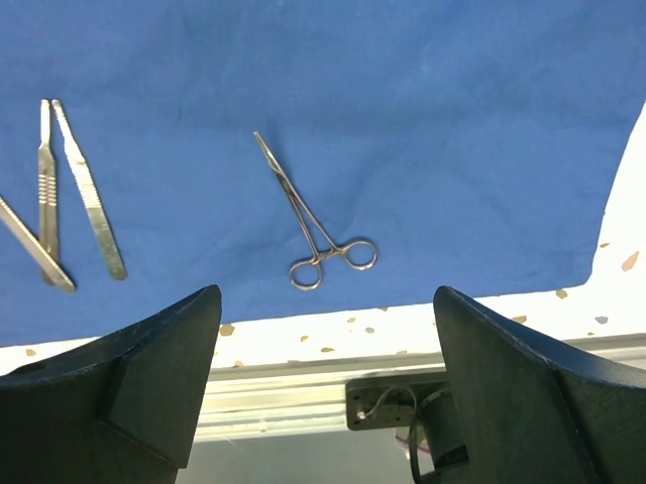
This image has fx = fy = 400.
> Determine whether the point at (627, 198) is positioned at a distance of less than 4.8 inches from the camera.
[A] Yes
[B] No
[B]
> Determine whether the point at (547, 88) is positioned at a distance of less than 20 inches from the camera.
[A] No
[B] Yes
[B]
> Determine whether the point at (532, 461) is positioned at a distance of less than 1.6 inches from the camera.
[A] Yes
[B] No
[B]
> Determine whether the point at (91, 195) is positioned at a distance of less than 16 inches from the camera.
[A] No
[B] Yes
[B]
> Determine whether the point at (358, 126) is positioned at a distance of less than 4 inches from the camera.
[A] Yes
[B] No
[B]
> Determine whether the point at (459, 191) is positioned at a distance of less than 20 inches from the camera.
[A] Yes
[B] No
[A]
